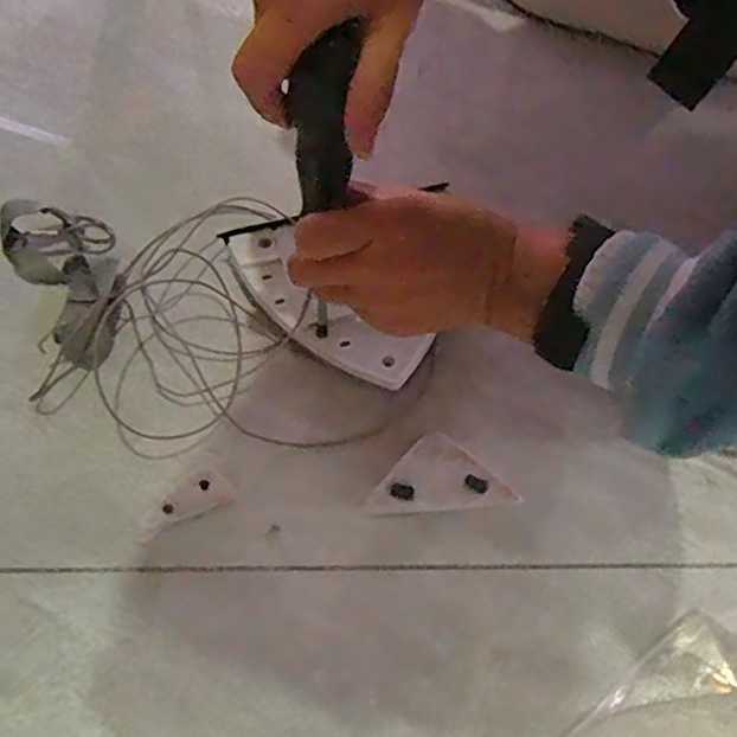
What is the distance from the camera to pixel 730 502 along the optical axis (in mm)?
409

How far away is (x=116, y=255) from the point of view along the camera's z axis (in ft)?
1.58

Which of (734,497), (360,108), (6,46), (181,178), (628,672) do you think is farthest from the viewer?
(6,46)

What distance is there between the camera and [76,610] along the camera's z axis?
1.244 feet

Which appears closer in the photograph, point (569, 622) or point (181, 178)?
point (569, 622)

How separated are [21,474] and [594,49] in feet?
1.84

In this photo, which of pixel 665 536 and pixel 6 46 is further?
pixel 6 46

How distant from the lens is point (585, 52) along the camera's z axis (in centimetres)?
59.5

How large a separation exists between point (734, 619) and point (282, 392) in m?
0.29

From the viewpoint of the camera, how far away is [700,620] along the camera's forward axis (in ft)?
1.23

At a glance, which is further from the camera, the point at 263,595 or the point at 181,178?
the point at 181,178

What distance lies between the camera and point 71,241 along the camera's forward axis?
476 millimetres

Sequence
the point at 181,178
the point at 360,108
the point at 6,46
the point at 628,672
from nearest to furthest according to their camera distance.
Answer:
1. the point at 360,108
2. the point at 628,672
3. the point at 181,178
4. the point at 6,46

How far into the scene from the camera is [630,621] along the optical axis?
38.1 centimetres

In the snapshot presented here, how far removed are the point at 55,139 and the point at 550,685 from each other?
1.724 ft

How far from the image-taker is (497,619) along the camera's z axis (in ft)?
1.25

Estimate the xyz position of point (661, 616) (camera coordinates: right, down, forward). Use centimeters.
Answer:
(16.3, 13.8, 38.1)

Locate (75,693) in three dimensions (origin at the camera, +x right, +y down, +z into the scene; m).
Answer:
(-0.155, 0.171, 0.361)

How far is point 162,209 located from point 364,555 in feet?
0.96

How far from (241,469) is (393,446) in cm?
9.4

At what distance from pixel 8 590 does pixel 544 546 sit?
0.30 m

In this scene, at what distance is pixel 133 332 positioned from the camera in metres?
0.46

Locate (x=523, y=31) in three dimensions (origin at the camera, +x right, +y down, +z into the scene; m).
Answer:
(0.135, -0.294, 0.597)
